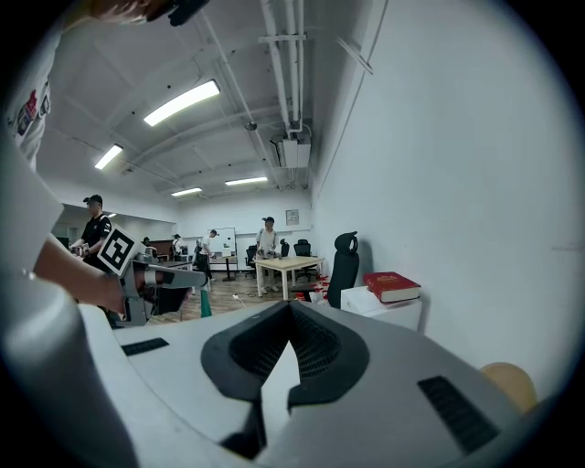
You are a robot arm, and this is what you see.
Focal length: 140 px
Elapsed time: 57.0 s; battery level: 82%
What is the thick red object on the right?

It looks like a thick red book.

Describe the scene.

A wide fisheye view shows a large white room with strip lights and exposed pipes on the ceiling. Several people stand around the room, some near tables, with a whiteboard at the back. Dark gripper jaws fill the foreground, and another gripper-like device with a black-and-white marker is at the left.

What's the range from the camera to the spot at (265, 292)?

Around 2.93 m

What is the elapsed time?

The elapsed time is 57.0 s.

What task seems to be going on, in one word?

Unclear

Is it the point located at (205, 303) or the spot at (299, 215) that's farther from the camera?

The spot at (299, 215)

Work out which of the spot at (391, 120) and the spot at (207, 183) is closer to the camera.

The spot at (391, 120)

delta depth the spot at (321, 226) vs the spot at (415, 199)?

Around 2.64 m

